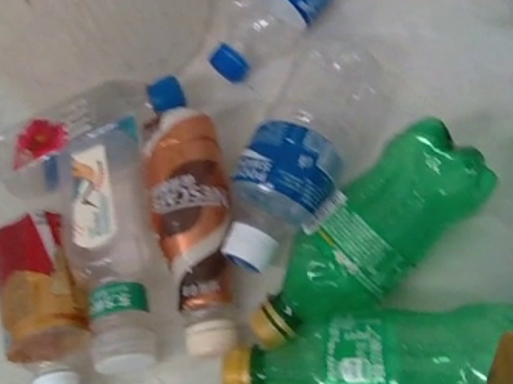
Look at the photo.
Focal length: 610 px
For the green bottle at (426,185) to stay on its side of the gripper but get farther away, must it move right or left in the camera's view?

Right.

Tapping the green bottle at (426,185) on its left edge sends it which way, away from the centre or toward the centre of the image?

Away from the centre.

